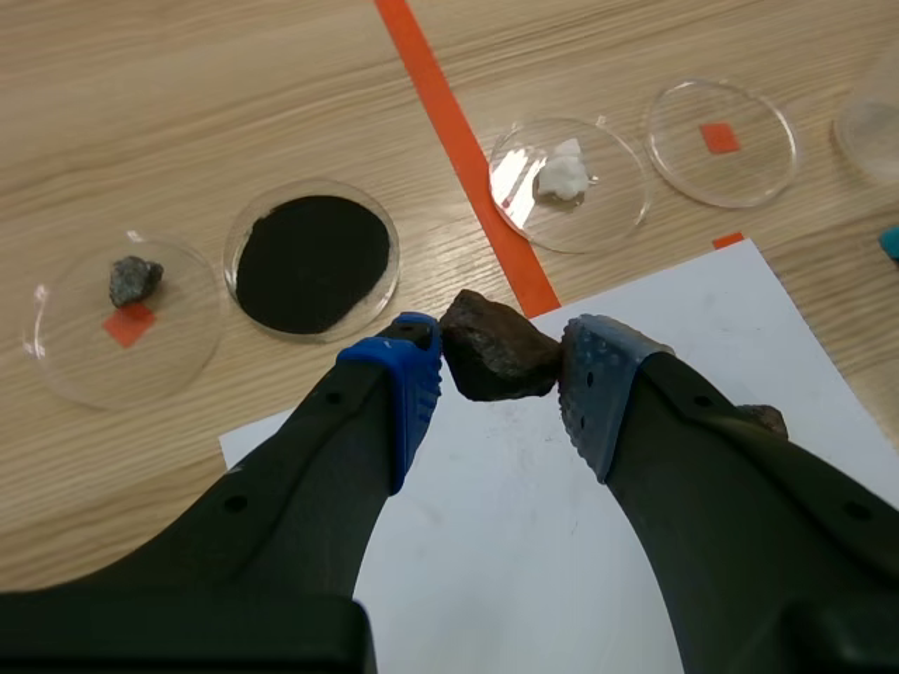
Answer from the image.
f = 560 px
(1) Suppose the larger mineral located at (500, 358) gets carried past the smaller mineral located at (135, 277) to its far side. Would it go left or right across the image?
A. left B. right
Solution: A
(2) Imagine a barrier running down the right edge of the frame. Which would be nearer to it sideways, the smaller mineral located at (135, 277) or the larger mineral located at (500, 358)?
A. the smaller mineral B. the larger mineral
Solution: B
